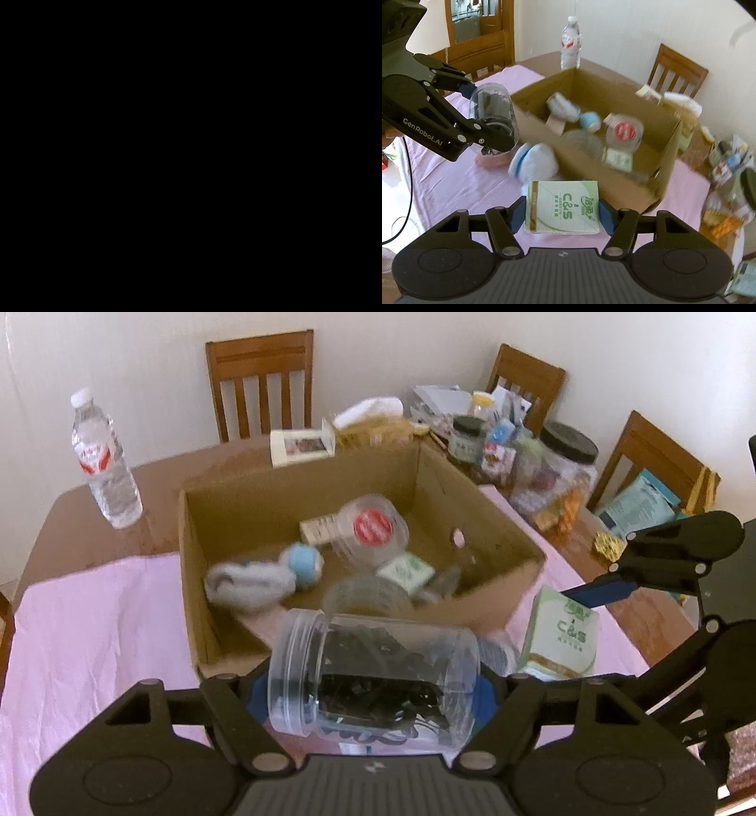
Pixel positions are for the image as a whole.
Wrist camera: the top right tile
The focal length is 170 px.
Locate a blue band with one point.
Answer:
(520, 162)

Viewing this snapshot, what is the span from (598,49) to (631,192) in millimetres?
1479

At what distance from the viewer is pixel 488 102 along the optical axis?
0.499ft

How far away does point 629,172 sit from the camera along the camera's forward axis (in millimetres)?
319

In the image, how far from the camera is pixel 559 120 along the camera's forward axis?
37.3cm

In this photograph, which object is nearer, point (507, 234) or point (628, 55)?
point (507, 234)

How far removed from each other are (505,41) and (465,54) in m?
0.19

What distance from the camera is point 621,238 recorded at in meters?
0.06

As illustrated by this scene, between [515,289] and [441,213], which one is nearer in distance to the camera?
[515,289]

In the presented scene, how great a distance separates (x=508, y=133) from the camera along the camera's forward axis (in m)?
0.14

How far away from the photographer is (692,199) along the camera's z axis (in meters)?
0.31

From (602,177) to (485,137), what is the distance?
0.529ft

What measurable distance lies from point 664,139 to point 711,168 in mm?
197

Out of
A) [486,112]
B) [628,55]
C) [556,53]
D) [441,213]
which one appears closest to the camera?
[486,112]

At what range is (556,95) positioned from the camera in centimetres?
35.0

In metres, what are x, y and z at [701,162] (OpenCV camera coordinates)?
(0.404, 0.006, 0.390)

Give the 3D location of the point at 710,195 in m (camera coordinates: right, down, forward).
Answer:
(0.360, 0.086, 0.303)

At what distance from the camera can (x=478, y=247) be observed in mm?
54
